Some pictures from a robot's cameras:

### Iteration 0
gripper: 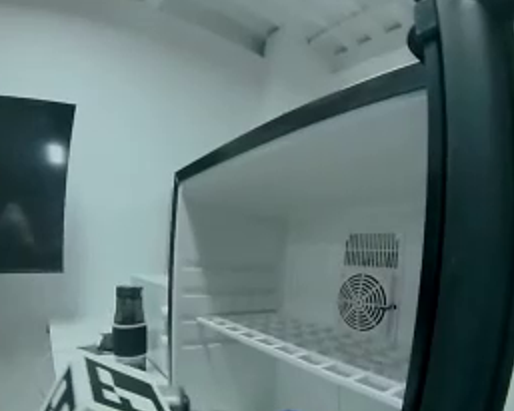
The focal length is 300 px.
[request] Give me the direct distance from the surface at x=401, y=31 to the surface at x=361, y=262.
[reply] 245.7 cm
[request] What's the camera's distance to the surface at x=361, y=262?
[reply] 41.6 cm
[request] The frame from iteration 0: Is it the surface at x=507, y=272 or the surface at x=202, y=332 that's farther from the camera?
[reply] The surface at x=202, y=332

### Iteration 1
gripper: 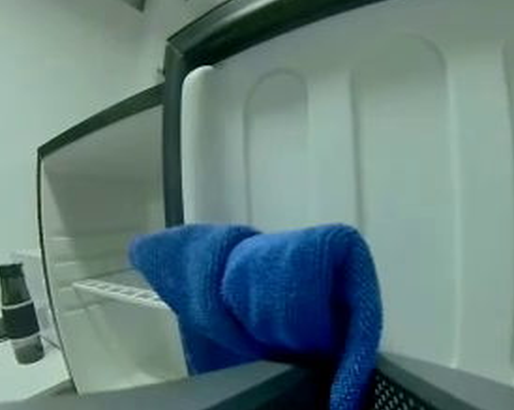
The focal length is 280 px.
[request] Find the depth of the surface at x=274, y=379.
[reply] 8.1 cm
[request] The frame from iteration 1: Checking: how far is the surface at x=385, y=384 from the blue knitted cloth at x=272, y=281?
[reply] 4.9 cm

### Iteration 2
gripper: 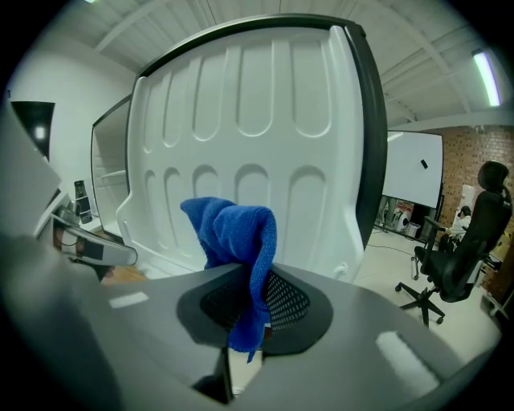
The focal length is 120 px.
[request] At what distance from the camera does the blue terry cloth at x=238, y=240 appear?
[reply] 8.7 cm
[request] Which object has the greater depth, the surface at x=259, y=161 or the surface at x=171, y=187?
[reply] The surface at x=171, y=187
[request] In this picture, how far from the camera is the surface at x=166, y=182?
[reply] 15.8 cm

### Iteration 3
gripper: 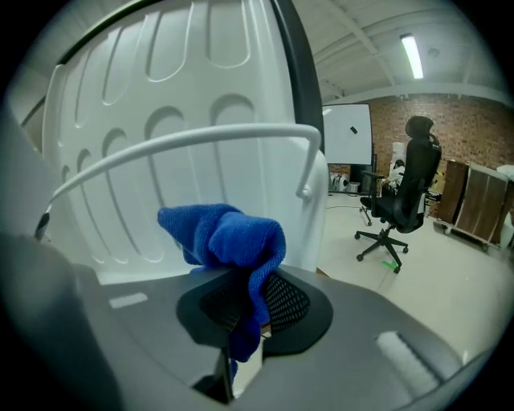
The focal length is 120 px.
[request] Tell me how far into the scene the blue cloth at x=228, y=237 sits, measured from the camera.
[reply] 8.2 cm
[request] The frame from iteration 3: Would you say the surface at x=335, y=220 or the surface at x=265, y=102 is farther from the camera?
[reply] The surface at x=335, y=220
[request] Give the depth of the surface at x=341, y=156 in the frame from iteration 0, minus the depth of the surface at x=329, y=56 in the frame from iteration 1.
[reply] 15.2 cm
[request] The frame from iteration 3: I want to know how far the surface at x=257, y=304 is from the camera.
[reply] 8.5 cm
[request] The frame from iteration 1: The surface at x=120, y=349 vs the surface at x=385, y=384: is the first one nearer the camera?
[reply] Nope
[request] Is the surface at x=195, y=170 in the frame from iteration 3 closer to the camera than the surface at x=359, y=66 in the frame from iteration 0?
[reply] Yep
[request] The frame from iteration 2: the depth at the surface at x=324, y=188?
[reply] 11.7 cm
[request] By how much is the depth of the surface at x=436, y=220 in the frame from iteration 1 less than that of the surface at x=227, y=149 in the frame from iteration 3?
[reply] 2.1 cm
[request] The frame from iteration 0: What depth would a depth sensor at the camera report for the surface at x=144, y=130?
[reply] 183.7 cm
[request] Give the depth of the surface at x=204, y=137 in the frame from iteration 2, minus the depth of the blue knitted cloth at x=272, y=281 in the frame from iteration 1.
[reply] 4.0 cm
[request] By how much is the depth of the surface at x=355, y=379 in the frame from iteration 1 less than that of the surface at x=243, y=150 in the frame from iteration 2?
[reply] 4.6 cm
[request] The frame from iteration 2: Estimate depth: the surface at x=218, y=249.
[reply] 9.2 cm
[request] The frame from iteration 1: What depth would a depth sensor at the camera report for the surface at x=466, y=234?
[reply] 8.0 cm
